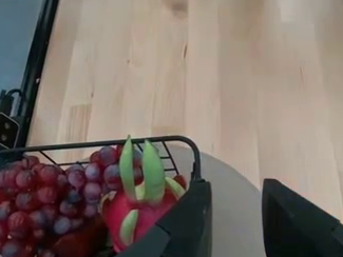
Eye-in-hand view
Give me the range from the camera to the dragon fruit at (x=135, y=201). (Unit: cm) Round it.

About 30 cm

Q: lateral offset of the dragon fruit at (x=135, y=201) from the end effector's fingertips. (Unit: cm) Round it.

6 cm left

